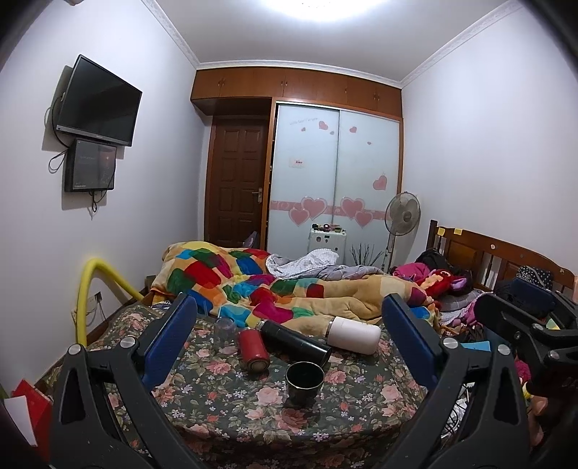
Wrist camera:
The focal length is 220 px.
- point (335, 152) distance to camera: 91.9 inches
- camera-to-point (246, 241) distance: 114.7 inches
- the colourful patchwork blanket at (260, 285) distance from viewpoint: 41.5 inches
- the black flask distance to camera: 19.6 inches
